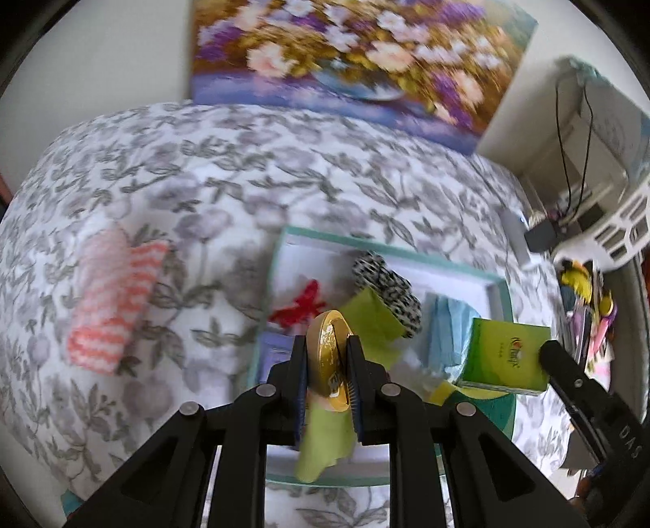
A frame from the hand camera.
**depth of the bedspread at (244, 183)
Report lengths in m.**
0.288 meters

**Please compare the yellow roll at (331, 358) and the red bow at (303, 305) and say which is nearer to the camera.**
the yellow roll

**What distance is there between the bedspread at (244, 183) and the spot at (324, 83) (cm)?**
25.0 centimeters

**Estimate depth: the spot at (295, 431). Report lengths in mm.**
66 millimeters

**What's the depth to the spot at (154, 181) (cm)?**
26.9 centimeters

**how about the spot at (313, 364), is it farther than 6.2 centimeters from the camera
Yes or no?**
yes

